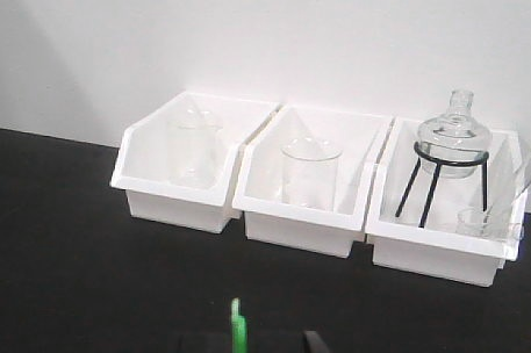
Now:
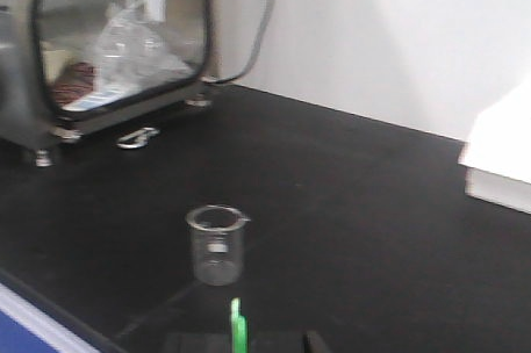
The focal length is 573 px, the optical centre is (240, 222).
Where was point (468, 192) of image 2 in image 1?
[133, 213]
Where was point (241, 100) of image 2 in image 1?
out of view
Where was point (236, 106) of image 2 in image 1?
out of view
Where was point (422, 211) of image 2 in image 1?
[75, 247]
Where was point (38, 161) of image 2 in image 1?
out of view
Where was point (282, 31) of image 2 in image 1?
out of view
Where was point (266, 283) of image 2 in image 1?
out of view
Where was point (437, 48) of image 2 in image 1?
[96, 56]
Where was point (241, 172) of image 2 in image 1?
out of view
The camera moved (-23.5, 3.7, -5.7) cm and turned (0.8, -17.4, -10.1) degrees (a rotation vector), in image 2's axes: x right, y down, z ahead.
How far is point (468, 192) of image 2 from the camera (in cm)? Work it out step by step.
In image 1: (133, 213)
Lens distortion: small
Corrected for the turn = (133, 213) rotated by (-0.8, 17.4, 10.1) degrees = (310, 218)
Parallax in x = 310 - 468 = -158 px
Pixels from centre = 310 - 240 = 70 px
Depth = (focal length * move right - pixels from centre * move ahead) / parallax = (573 * (-23.5) - 70 * (-5.7)) / (-158) = (-13465.5 - (-399)) / (-158) = -13066.5 / (-158) = 82.7 cm
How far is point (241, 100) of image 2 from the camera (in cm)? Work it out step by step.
In image 1: out of view, so can't triangulate
Depth: about 119.2 cm
